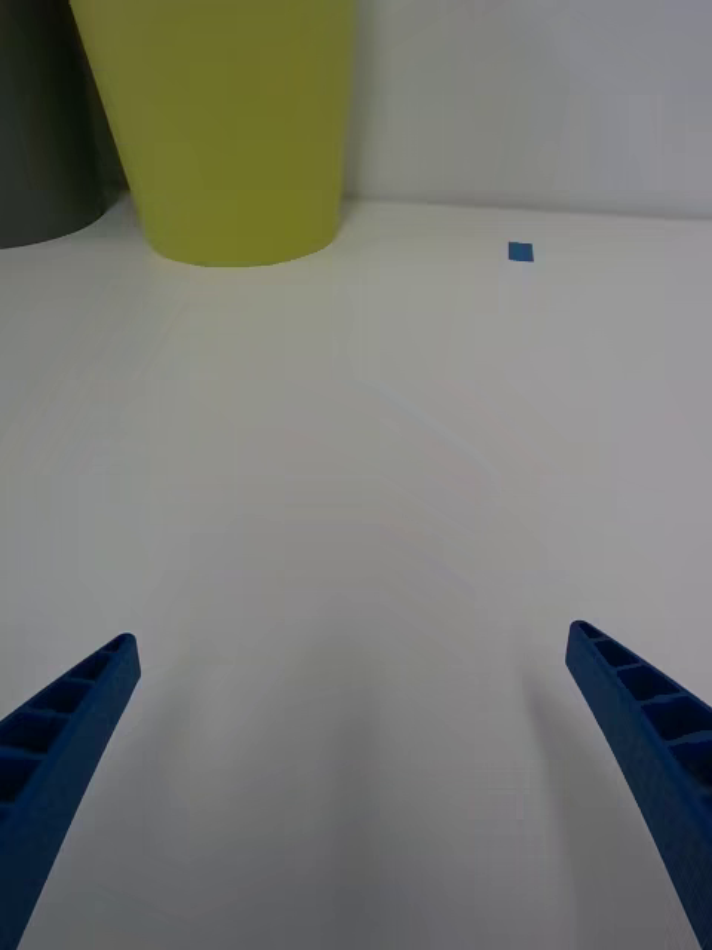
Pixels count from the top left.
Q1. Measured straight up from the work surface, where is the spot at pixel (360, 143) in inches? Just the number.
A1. 1.9

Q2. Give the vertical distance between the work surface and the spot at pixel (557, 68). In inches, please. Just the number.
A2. 4.3

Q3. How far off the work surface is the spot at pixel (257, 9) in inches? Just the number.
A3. 5.9

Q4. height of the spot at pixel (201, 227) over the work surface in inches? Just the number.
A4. 1.2

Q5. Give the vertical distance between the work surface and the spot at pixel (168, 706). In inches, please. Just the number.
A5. 0.0

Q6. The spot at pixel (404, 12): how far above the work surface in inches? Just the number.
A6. 5.6

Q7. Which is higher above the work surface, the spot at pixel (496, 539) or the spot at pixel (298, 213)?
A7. spot at pixel (298, 213)

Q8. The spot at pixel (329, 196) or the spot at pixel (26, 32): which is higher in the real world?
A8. spot at pixel (26, 32)

